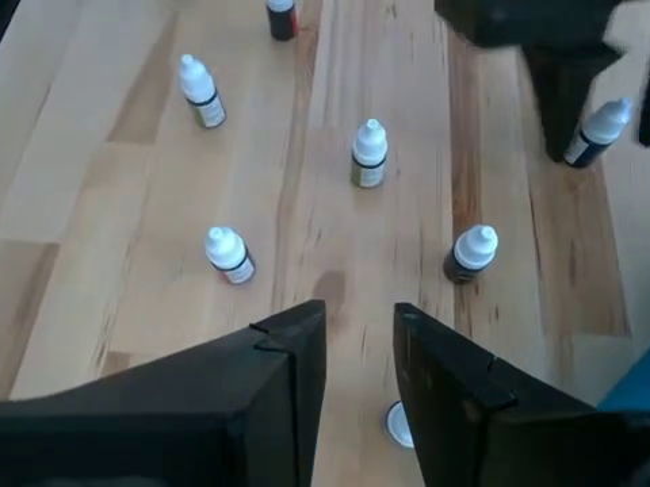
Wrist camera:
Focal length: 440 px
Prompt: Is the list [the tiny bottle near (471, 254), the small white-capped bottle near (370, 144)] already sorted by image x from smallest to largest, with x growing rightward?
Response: no

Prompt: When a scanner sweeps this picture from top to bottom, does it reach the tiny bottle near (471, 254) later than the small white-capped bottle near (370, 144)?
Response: yes

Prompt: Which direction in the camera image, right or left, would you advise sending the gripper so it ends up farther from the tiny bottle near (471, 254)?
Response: left

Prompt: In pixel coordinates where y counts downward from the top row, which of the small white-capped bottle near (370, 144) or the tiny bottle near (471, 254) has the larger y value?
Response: the tiny bottle

